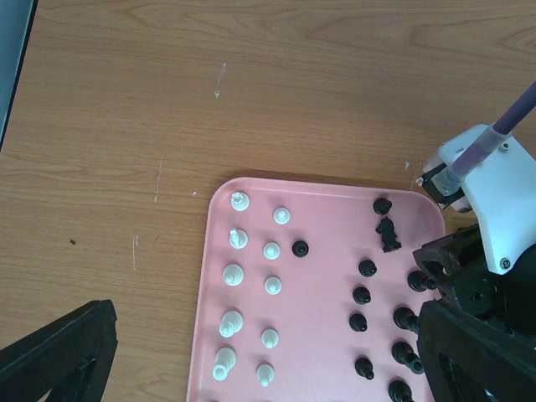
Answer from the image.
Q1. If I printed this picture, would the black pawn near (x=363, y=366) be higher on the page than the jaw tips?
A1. No.

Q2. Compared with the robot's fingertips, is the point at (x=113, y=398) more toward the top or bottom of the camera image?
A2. Bottom.

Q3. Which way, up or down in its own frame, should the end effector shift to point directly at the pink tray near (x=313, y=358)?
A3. Down.

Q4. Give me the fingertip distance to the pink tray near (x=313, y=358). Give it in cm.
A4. 23.3 centimeters.

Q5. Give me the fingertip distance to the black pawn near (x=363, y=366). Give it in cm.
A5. 23.9 centimeters.

